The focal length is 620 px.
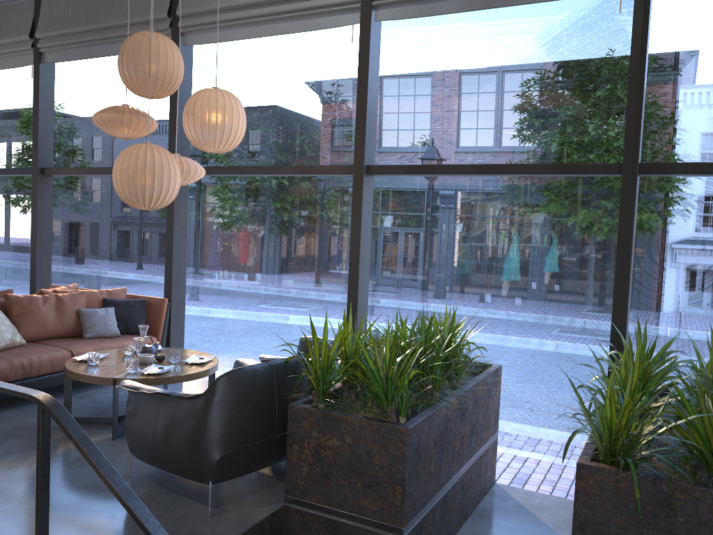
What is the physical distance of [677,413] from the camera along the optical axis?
2.57 metres

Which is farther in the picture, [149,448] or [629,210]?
[629,210]

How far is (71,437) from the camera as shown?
2082 mm

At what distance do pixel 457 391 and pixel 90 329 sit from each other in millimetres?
3526

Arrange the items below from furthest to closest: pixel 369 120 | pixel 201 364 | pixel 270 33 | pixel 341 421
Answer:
1. pixel 270 33
2. pixel 369 120
3. pixel 201 364
4. pixel 341 421

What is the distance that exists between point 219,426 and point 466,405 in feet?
5.09

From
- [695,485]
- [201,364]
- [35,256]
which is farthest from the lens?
[35,256]

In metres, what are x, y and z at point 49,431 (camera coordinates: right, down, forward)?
(-1.09, 0.58, 2.20)

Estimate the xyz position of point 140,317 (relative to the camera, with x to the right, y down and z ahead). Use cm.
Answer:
(-208, 48, 594)

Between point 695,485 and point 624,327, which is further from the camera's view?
point 624,327

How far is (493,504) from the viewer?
169 inches

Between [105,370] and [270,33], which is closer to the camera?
[105,370]

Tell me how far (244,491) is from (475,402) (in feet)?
5.14

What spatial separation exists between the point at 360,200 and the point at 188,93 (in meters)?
2.29

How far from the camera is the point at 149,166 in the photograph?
13.9ft

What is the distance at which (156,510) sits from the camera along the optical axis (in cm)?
318

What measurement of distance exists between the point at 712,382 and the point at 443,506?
5.92ft

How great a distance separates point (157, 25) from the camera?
6.06 m

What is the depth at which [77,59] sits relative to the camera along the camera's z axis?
6.67 meters

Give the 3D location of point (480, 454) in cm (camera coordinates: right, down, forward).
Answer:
(85, 128, 423)

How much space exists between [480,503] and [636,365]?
1.72 meters

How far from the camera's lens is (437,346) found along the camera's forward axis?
13.4ft

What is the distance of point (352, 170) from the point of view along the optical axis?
520 cm
